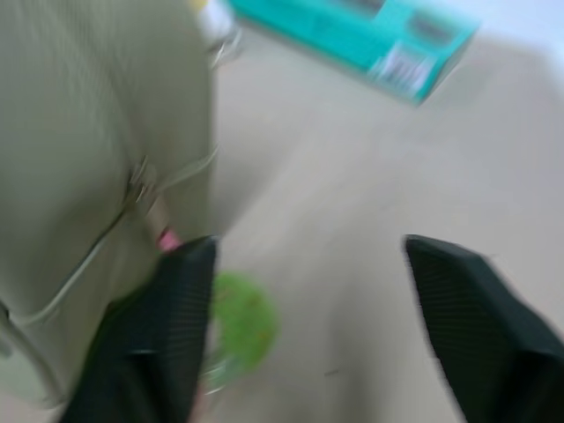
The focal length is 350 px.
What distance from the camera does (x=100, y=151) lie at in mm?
88

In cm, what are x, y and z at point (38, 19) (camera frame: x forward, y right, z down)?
(7.3, -5.1, -4.1)

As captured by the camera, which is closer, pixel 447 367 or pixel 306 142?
pixel 447 367

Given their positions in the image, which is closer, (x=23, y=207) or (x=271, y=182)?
(x=23, y=207)

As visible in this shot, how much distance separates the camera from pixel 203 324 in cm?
8.5

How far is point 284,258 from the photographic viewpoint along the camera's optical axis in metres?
0.213

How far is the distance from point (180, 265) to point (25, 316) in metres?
0.049

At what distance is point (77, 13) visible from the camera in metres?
0.079

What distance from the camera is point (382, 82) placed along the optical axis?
0.368 m

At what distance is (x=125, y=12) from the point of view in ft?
0.281

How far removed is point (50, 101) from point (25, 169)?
0.016 metres

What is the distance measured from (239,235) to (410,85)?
0.254 metres

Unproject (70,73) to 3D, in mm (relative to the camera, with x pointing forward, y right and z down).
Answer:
(79, -48, -32)

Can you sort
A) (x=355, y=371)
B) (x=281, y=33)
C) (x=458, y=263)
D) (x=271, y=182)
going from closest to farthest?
(x=458, y=263) < (x=355, y=371) < (x=271, y=182) < (x=281, y=33)

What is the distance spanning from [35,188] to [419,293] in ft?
0.322

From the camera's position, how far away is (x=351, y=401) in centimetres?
16.1

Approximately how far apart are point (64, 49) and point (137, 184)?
0.041m

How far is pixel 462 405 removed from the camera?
0.074 metres

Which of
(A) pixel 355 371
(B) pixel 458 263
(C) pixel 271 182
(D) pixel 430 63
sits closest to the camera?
(B) pixel 458 263

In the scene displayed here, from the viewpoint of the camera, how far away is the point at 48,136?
0.253ft

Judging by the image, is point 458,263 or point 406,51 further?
point 406,51

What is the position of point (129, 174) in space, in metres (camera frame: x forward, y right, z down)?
(0.102, -0.043, -0.011)
